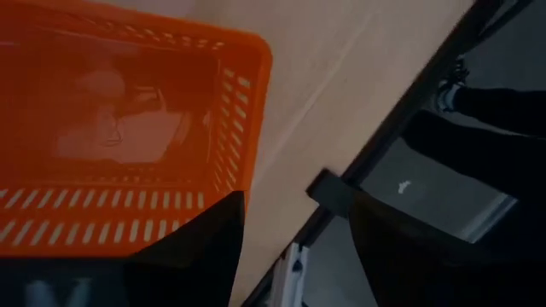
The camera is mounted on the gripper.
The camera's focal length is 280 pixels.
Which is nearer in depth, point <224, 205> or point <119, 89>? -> point <224, 205>
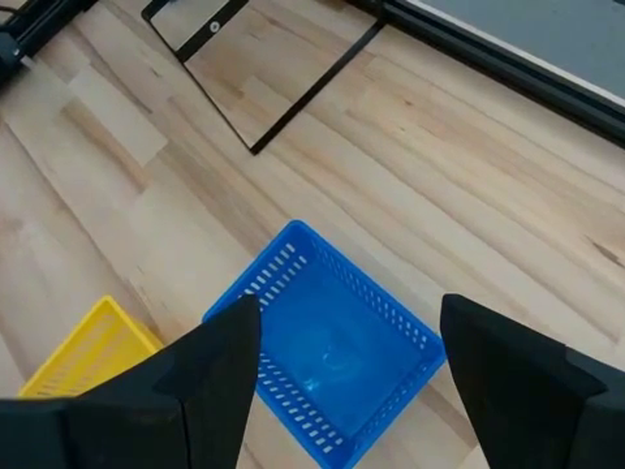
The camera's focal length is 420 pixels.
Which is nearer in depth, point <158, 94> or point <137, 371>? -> point <137, 371>
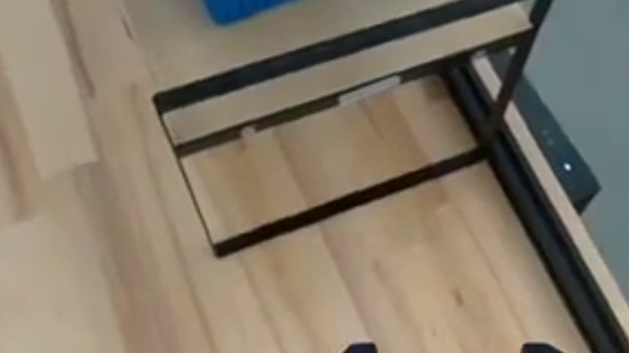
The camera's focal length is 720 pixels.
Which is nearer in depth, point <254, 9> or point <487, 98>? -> point <254, 9>
